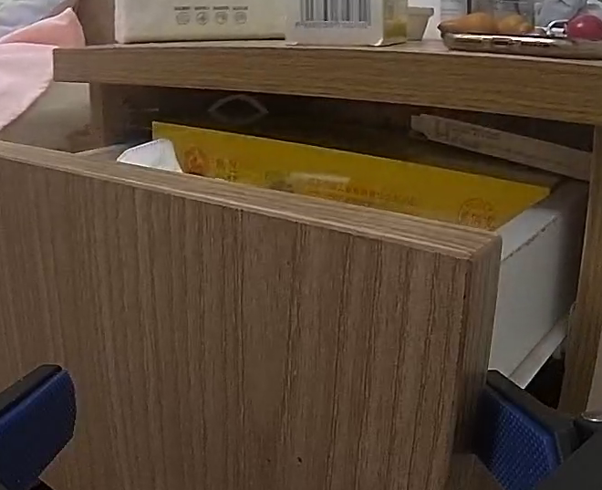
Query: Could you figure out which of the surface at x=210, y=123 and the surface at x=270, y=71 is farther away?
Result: The surface at x=210, y=123.
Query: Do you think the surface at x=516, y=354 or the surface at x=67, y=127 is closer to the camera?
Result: The surface at x=516, y=354.
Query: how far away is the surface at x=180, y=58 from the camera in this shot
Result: Approximately 0.383 m.
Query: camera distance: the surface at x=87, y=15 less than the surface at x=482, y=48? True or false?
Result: False.
